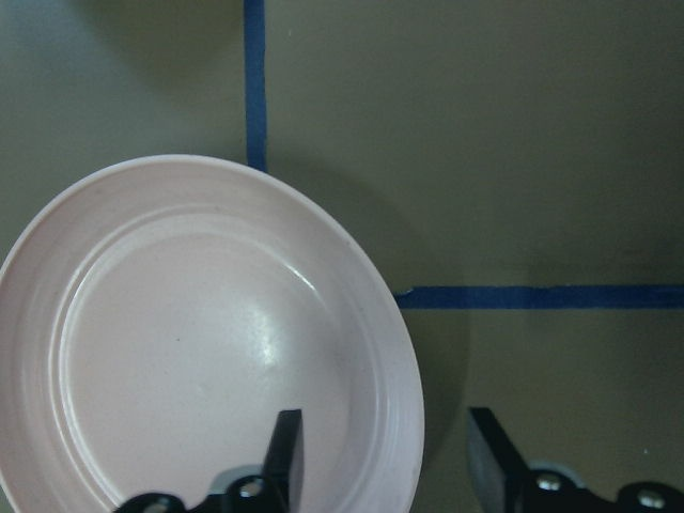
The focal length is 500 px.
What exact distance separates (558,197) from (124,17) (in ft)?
0.736

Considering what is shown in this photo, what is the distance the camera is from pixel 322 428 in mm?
229

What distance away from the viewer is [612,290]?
0.697 feet

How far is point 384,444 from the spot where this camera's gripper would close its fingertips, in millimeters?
63

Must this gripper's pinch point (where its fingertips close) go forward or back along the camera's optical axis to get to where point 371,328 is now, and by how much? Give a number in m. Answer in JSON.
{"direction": "forward", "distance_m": 0.058}

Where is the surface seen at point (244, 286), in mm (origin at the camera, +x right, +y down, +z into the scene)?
(-47, 13, 233)

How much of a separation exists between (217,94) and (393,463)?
7.41 inches

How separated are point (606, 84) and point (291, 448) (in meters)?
0.193

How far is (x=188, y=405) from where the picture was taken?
9.45 inches

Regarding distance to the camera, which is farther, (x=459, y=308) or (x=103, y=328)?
(x=103, y=328)

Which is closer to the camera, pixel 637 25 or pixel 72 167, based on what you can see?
pixel 637 25

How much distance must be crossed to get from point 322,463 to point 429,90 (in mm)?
177

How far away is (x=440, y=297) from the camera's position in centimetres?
22.4

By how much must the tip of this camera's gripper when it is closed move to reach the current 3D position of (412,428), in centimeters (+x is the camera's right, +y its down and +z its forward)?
(1.6, 1.4, 5.0)

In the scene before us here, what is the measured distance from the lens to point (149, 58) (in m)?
0.244

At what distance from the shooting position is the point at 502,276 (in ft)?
0.721

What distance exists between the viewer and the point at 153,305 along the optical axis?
9.49 inches

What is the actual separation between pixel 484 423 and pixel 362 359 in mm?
87

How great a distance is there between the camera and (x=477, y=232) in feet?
0.724

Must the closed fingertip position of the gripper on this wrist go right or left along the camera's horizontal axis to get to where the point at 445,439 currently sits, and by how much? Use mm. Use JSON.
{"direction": "right", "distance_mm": 33}

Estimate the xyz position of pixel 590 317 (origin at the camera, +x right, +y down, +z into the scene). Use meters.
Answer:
(0.106, 0.026, 0.214)

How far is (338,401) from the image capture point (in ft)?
0.747

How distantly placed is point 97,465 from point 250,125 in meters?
0.183

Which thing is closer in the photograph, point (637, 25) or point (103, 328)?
point (637, 25)

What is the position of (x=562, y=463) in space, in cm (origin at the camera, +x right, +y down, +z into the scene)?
(9.6, 9.0, 21.8)
